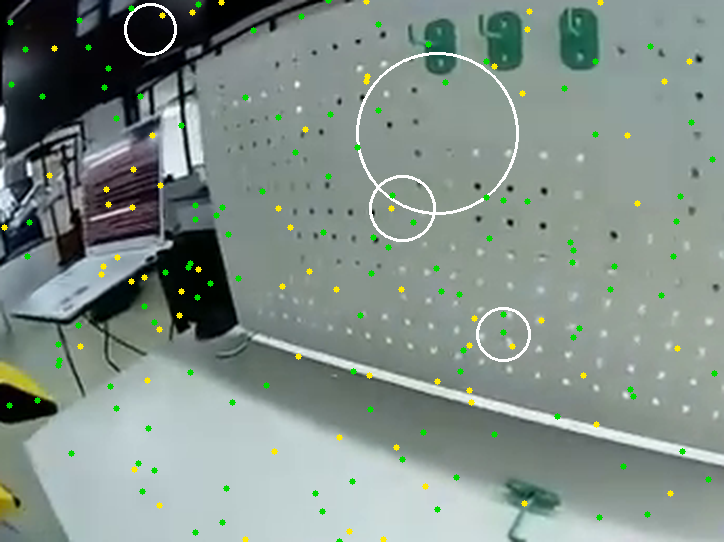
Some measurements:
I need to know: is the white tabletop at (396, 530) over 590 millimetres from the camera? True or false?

false

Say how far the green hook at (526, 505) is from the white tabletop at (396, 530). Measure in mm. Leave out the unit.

95

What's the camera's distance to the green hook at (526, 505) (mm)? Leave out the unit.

259

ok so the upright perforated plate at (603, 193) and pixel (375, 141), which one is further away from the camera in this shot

pixel (375, 141)

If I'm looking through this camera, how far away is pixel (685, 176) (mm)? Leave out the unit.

220

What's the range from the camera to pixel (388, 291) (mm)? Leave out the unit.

412

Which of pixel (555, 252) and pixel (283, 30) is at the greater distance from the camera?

pixel (283, 30)

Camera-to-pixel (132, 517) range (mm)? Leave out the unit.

315

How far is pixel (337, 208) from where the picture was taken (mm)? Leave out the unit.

415

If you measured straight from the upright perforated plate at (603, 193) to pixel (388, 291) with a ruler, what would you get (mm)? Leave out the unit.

215

